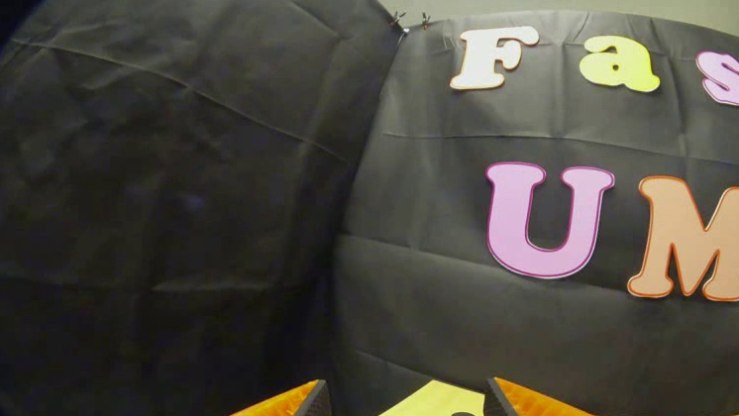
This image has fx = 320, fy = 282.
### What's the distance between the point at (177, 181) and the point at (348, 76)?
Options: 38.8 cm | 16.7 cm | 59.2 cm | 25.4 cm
59.2 cm

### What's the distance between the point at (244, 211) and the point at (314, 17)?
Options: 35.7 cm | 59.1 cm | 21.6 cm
59.1 cm

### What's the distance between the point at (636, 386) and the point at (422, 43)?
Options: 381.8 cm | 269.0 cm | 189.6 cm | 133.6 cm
133.6 cm

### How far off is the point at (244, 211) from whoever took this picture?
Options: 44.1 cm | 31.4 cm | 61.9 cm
61.9 cm

